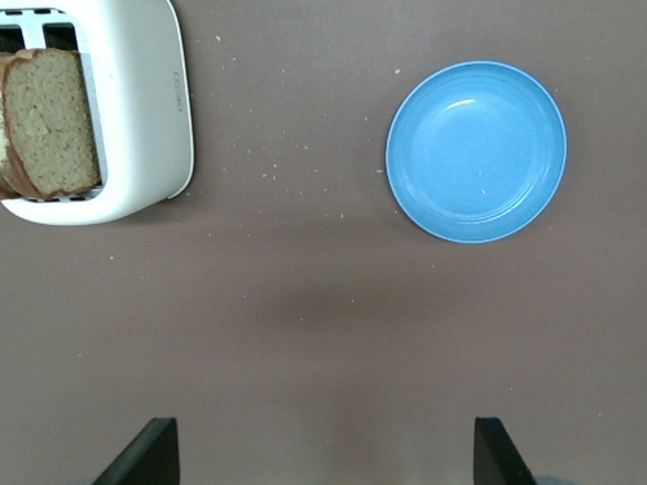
Operator: Which is the more distant of the surface at (183, 370) and the surface at (555, 25)? Answer in JSON.
Robot: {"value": "surface at (183, 370)"}
Operator: Which is the more distant of the surface at (397, 208) and the surface at (167, 414)? Answer in JSON.
Robot: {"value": "surface at (167, 414)"}
Operator: please estimate depth for the surface at (230, 61)
(in centimeters) Answer in JSON.
Robot: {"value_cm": 55.2}
Operator: Let me know the depth of the surface at (594, 27). (in centimeters) Answer in JSON.
Robot: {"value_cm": 51.5}
Operator: please estimate depth for the surface at (284, 267)
(in centimeters) Answer in JSON.
Robot: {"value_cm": 61.3}
Operator: How long would a straight line from the surface at (594, 27) to the surface at (167, 414) be (centimeters)? Answer in JSON.
Robot: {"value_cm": 69.7}
Operator: Determine the distance from the surface at (284, 267) to the surface at (555, 25). (in centimeters) Answer in JSON.
Robot: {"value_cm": 40.8}
